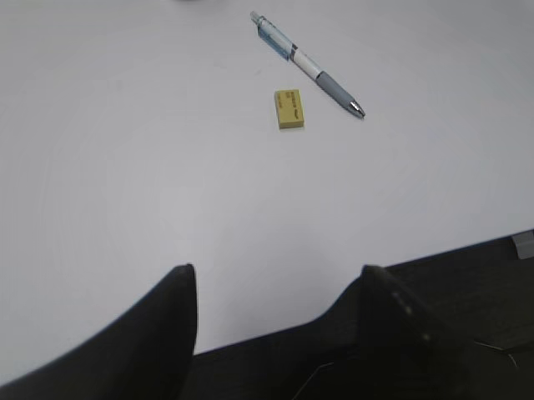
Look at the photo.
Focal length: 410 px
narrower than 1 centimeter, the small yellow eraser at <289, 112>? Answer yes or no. No
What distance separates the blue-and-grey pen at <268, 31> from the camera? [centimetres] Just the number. 39
